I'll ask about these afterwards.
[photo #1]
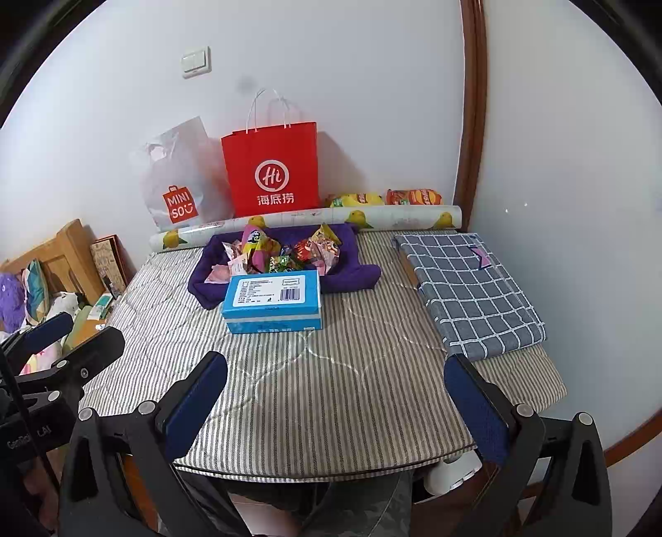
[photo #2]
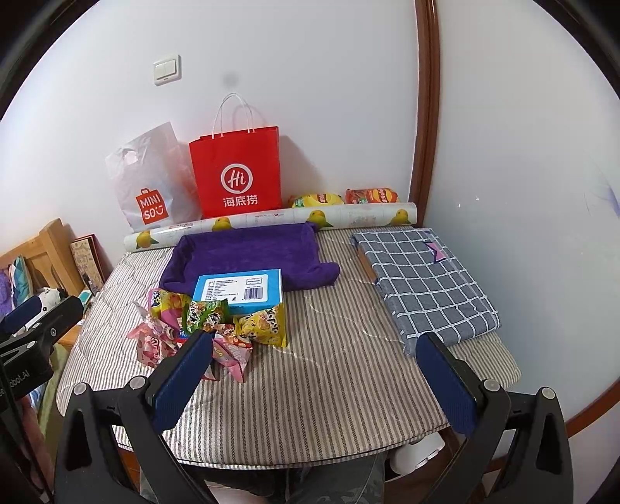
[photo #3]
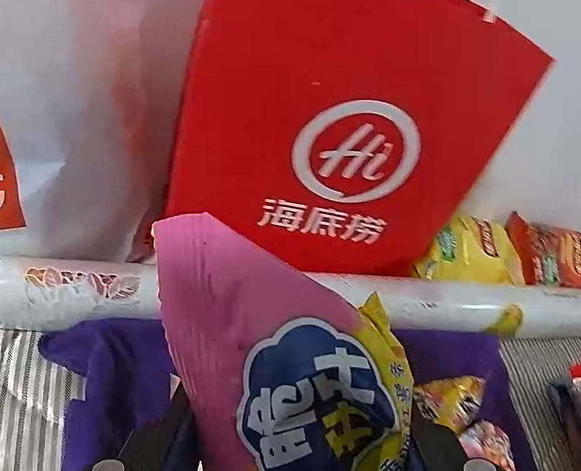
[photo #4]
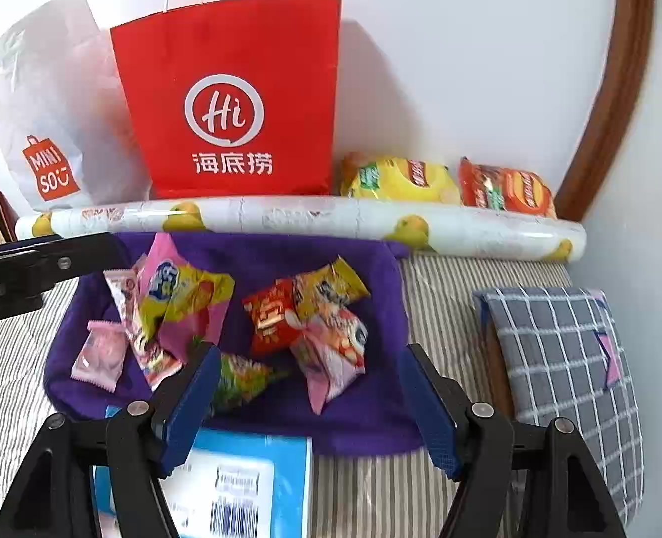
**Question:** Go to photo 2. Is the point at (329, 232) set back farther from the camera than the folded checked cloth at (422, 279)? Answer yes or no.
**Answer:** Yes

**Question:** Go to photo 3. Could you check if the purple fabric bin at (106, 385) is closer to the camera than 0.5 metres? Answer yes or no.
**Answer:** Yes

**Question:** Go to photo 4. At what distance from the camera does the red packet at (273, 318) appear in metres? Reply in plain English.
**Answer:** I'd estimate 0.262 metres.

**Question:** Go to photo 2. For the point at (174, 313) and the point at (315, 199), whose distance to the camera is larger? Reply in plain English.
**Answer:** Looks like the point at (315, 199).

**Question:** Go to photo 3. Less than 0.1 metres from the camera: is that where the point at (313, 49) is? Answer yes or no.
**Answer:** No

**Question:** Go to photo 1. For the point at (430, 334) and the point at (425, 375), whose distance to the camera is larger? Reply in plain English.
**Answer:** The point at (430, 334) is further.

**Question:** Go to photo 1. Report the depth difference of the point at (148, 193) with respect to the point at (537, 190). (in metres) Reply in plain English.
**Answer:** Around 0.081 metres, I think.

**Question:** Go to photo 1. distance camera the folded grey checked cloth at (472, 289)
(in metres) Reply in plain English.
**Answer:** Depth: 0.438 metres.

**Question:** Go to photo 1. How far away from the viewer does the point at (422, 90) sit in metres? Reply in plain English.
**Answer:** I'd estimate 0.550 metres.

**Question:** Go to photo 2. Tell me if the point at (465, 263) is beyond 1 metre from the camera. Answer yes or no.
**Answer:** No

